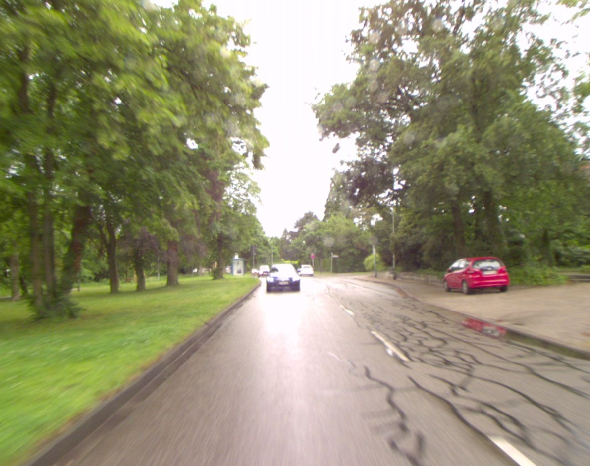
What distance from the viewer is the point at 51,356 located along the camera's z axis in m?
7.56

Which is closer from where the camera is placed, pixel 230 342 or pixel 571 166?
pixel 230 342

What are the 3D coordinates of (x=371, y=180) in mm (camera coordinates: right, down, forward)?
(4746, -3254, 28567)

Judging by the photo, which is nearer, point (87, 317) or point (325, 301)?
point (87, 317)

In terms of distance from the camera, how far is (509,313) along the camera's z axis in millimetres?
12938

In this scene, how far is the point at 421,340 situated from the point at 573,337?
10.4ft

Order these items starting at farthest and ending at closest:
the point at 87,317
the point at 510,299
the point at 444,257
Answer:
the point at 444,257, the point at 510,299, the point at 87,317

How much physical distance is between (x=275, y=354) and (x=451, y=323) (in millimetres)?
5880

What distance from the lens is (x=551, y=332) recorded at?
10027 millimetres

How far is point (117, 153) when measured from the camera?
9267mm

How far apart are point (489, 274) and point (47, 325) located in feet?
52.0

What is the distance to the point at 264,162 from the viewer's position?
1402 centimetres

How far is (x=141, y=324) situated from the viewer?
1154cm

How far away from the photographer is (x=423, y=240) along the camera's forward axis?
32.9 metres

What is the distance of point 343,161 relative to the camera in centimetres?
2900

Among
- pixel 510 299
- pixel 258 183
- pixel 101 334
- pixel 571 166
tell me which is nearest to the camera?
pixel 101 334

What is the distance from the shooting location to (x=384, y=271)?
4303 cm

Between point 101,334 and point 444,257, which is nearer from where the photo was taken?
point 101,334

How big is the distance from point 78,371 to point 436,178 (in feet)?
45.8

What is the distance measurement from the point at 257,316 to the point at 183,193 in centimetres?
430

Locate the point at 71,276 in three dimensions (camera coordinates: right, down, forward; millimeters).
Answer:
(-6512, 1285, 12959)

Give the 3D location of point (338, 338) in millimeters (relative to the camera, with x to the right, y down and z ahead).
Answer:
(891, 2207, 9232)

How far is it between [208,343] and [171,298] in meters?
11.6
